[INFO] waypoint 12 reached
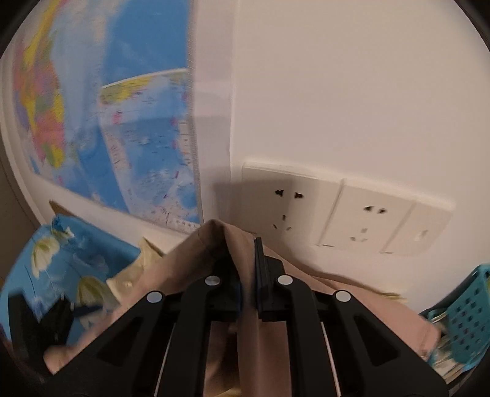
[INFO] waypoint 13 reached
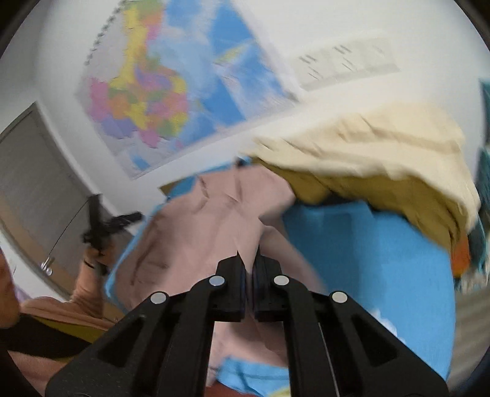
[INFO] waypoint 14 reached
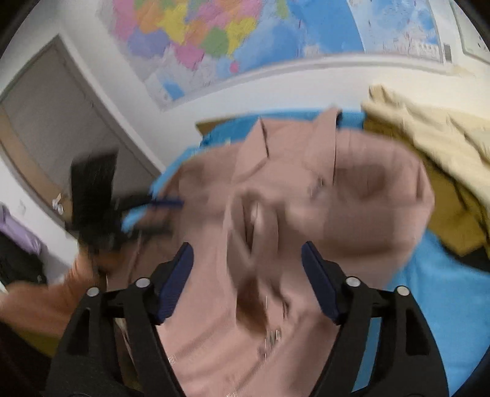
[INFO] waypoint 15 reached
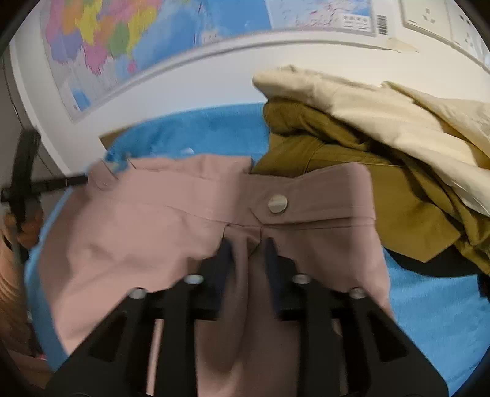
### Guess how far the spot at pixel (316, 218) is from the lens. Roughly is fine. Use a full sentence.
Looking through the camera, the spot at pixel (316, 218) is about 105 mm away.

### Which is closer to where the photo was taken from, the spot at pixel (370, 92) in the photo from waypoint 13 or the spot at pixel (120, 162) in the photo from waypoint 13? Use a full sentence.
Between the spot at pixel (370, 92) in the photo from waypoint 13 and the spot at pixel (120, 162) in the photo from waypoint 13, the one closer to the camera is the spot at pixel (370, 92) in the photo from waypoint 13.

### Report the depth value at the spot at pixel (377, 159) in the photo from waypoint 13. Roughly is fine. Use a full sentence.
The camera sees the spot at pixel (377, 159) in the photo from waypoint 13 at a depth of 225 mm.

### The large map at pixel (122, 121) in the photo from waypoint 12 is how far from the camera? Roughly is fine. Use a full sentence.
Measured from the camera, the large map at pixel (122, 121) in the photo from waypoint 12 is 165 mm away.

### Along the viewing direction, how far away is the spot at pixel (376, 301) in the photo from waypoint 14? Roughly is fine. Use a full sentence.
The camera is separated from the spot at pixel (376, 301) in the photo from waypoint 14 by 61 mm.

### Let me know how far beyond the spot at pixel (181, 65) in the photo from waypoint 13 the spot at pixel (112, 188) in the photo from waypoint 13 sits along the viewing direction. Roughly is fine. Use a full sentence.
Along the optical axis, the spot at pixel (112, 188) in the photo from waypoint 13 is offset behind the spot at pixel (181, 65) in the photo from waypoint 13 by 732 mm.

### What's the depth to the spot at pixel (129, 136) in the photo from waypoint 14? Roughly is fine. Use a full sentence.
The range from the camera to the spot at pixel (129, 136) in the photo from waypoint 14 is 1260 mm.

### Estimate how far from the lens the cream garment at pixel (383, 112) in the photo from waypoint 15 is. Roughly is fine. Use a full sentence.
The cream garment at pixel (383, 112) in the photo from waypoint 15 sits 104 mm from the camera.

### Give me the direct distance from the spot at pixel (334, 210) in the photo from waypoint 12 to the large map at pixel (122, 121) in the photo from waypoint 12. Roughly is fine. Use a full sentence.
The spot at pixel (334, 210) in the photo from waypoint 12 and the large map at pixel (122, 121) in the photo from waypoint 12 are 234 mm apart.

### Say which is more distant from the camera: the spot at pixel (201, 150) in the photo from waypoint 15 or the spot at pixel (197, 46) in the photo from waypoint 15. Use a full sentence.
Between the spot at pixel (201, 150) in the photo from waypoint 15 and the spot at pixel (197, 46) in the photo from waypoint 15, the one lying at greater depth is the spot at pixel (201, 150) in the photo from waypoint 15.

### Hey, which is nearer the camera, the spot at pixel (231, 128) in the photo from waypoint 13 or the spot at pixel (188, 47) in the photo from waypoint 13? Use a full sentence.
Of the spot at pixel (231, 128) in the photo from waypoint 13 and the spot at pixel (188, 47) in the photo from waypoint 13, the shallower in depth is the spot at pixel (188, 47) in the photo from waypoint 13.

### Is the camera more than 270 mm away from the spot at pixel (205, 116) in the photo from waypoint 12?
no

